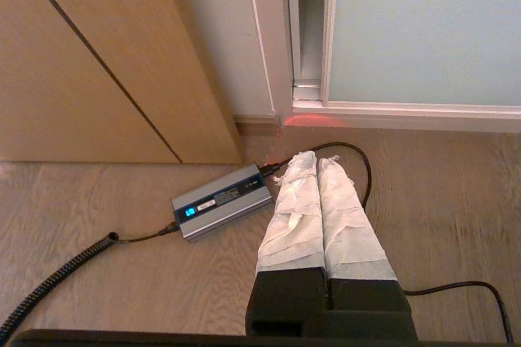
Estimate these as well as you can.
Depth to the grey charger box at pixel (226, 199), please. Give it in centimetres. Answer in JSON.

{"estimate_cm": 74.7}

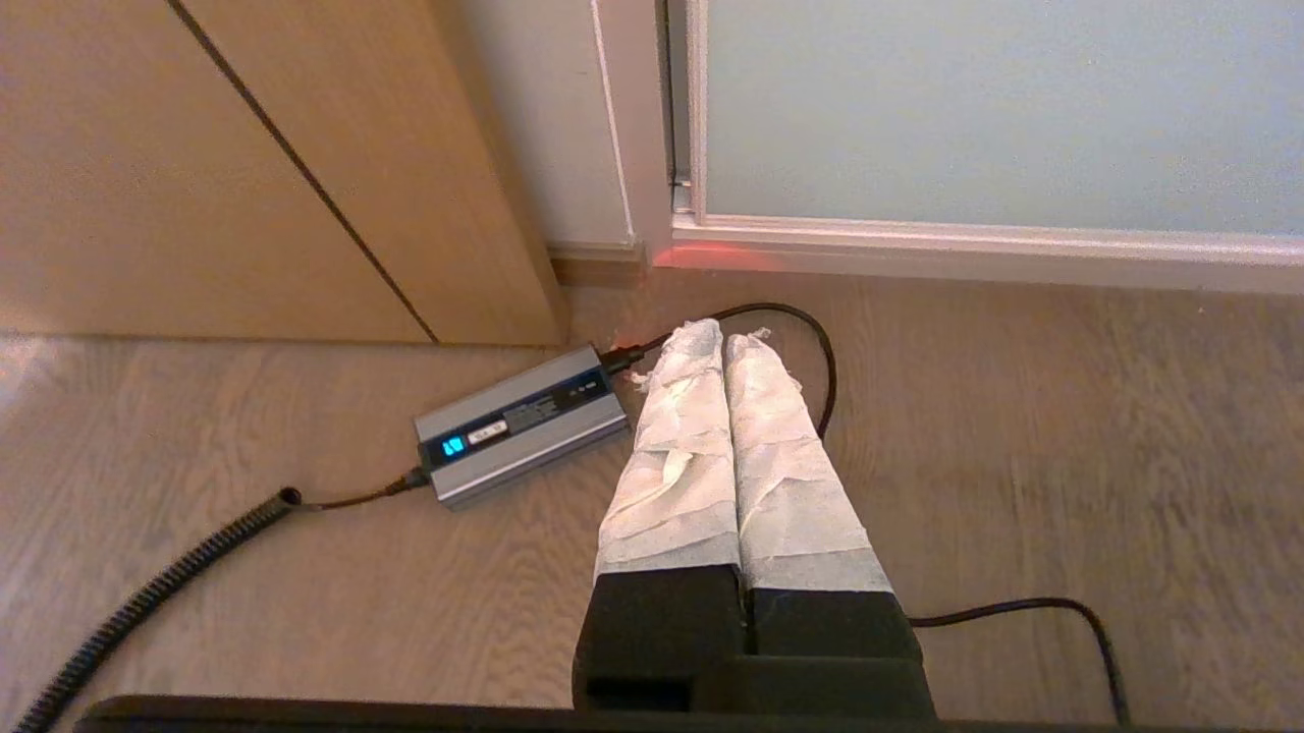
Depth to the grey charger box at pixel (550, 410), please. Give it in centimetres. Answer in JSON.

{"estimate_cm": 75.0}

